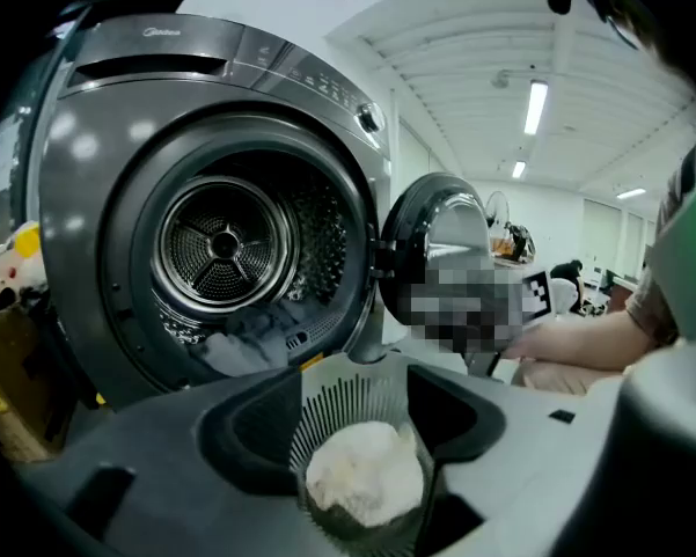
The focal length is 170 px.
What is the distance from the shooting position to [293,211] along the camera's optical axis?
68.2 cm

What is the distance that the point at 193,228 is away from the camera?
461mm

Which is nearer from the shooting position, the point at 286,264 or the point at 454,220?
the point at 454,220

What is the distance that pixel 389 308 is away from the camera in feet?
1.51

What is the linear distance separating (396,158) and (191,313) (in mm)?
2417

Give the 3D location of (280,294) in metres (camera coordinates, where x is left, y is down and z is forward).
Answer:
(0.288, 0.069, 0.720)

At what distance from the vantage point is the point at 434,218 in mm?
366

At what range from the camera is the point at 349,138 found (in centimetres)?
26.5

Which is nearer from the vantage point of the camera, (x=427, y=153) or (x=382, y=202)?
(x=382, y=202)

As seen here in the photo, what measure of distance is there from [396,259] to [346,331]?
8.06 inches

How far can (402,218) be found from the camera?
366mm

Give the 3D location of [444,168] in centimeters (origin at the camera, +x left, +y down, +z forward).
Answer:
(-244.3, -285.2, 370.9)

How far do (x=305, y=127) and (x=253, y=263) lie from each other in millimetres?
560

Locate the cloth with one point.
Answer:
(364, 476)

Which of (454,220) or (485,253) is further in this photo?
(485,253)

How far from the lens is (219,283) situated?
1.831 ft

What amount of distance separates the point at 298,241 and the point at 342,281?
38.4 centimetres

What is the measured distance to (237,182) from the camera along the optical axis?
0.52m
